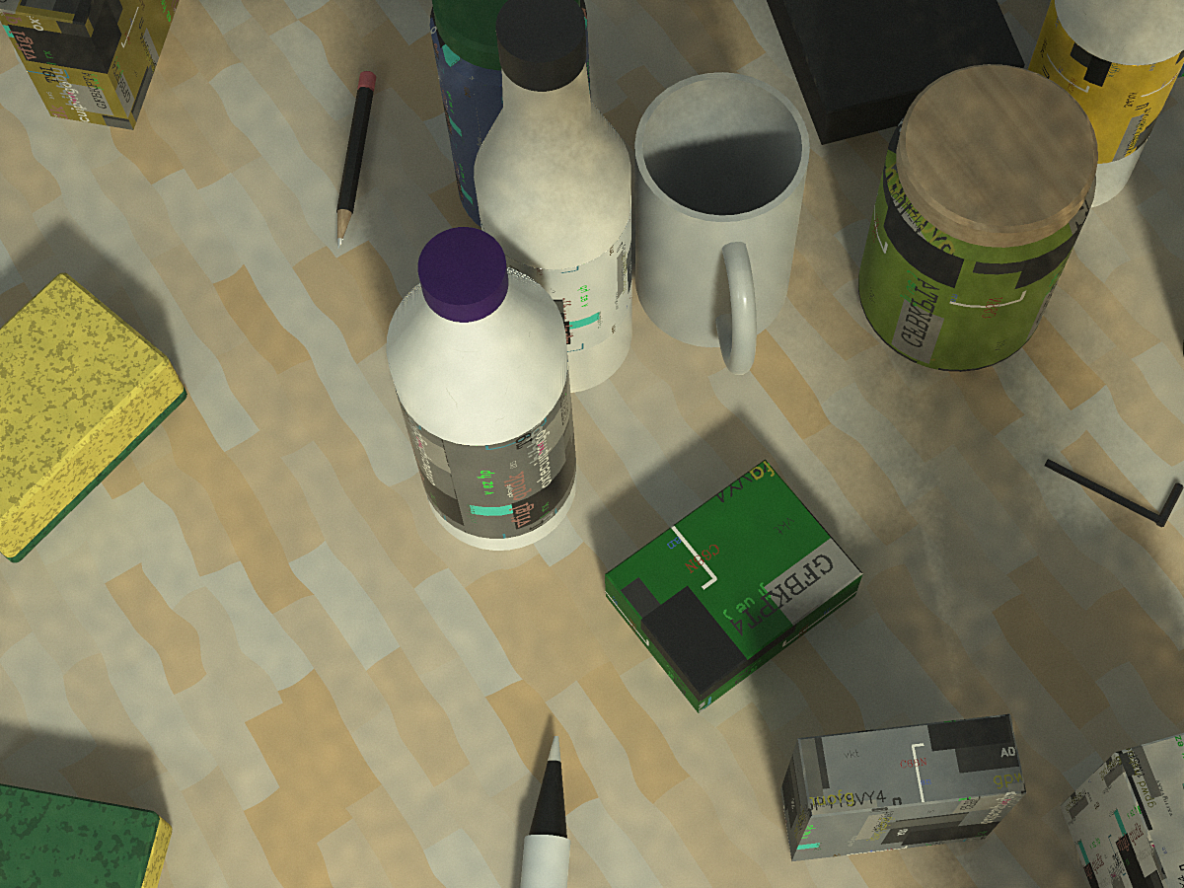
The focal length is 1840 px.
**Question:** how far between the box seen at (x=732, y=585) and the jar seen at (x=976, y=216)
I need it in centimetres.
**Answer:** 17.6 cm

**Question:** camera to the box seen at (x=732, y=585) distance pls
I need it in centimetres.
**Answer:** 74.7 cm

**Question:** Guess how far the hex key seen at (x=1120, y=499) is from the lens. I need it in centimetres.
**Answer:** 78.6 cm

